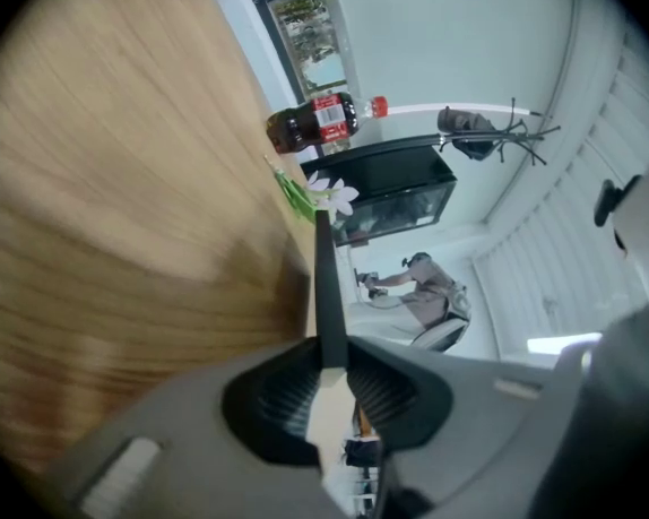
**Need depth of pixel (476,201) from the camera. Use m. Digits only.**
1.565

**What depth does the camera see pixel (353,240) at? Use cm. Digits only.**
100.2

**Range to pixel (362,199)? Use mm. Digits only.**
698

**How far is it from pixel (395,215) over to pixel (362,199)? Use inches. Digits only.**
9.2

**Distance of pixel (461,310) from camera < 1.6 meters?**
yes

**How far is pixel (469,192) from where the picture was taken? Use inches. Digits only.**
56.3

